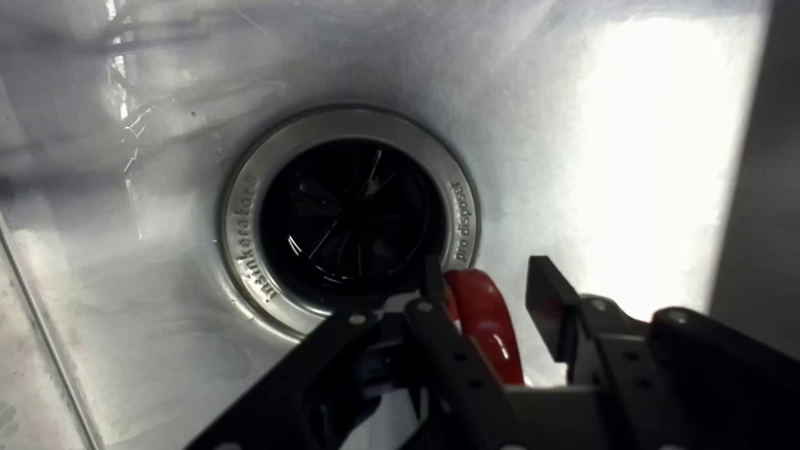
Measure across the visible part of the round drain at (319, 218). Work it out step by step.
Actual size ≈ 11.1 cm
Edges: (226, 259), (455, 161)
Apparent size = √((455 - 226)² + (259 - 161)²) = 249 px
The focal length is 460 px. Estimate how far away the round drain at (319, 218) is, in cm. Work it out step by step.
Distance = focal length · actual size / apparent size = 460 · 11.1 / 249 = 20.5 cm
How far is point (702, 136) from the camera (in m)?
0.21
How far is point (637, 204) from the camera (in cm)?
21.6
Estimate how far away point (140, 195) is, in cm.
19.1
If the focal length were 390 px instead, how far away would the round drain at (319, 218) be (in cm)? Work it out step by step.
Distance = focal length · actual size / apparent size = 390 · 11.1 / 249 = 17.4 cm
